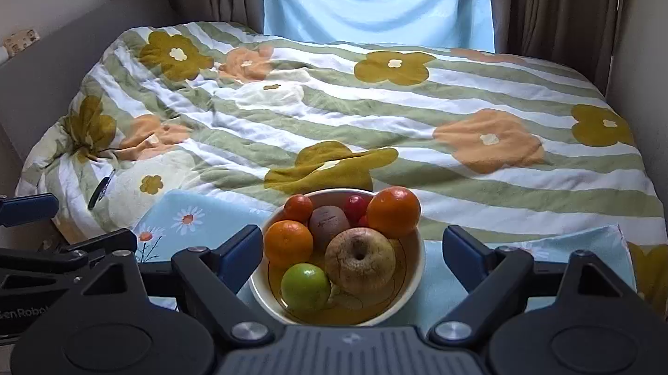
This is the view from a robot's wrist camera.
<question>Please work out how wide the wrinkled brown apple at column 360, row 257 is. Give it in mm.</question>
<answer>About 72 mm.</answer>
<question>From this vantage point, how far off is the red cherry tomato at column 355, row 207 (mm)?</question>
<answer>About 424 mm.</answer>
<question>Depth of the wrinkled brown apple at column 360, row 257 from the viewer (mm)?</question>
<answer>About 339 mm.</answer>
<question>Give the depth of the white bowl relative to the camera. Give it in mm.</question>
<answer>About 384 mm.</answer>
